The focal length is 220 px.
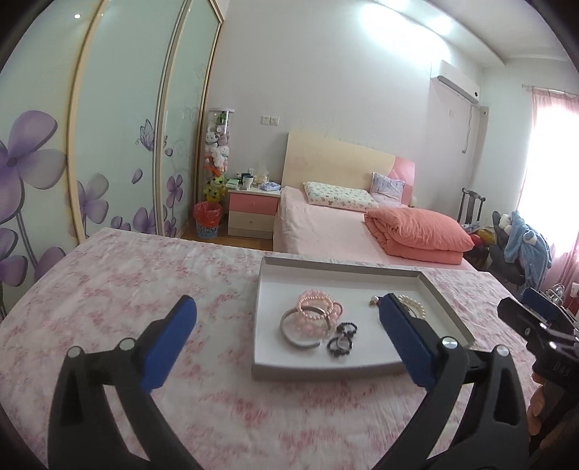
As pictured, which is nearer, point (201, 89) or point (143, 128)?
point (143, 128)

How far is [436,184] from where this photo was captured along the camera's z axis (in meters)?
2.360

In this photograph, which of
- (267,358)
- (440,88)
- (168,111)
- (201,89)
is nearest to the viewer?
(267,358)

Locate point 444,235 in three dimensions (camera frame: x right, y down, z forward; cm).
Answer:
(98.3, 0.0, 115.3)

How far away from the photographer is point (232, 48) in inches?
62.93

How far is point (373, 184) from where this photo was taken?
214.2 centimetres

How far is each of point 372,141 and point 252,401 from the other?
2.459m

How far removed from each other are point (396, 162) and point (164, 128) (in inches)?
88.01

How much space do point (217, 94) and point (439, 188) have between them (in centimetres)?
286.4

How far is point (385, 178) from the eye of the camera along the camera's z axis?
2115mm

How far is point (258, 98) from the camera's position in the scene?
1872 millimetres

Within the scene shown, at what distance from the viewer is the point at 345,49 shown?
1664 millimetres

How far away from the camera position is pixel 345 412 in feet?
0.557

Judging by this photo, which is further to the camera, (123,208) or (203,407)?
(123,208)

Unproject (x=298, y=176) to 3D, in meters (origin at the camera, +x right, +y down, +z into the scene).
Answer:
(0.096, -0.590, 2.148)

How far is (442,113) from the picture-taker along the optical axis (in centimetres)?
196.9

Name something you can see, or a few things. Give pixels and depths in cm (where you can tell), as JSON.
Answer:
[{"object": "shallow grey-white tray", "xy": [264, 365], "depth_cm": 18.3}, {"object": "grey bangle", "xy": [293, 334]}]

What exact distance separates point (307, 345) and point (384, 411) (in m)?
0.126
